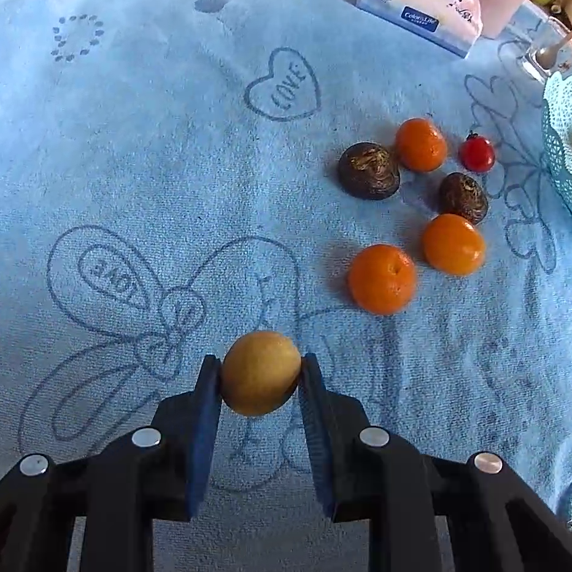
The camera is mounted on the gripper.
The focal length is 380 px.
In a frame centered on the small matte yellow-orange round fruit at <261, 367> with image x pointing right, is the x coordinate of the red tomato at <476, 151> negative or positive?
positive
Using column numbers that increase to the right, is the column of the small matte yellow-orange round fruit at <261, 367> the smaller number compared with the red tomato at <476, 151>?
yes
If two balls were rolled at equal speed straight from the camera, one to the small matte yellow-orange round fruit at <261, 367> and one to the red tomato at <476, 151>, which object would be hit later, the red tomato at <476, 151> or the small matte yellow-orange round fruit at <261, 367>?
the red tomato
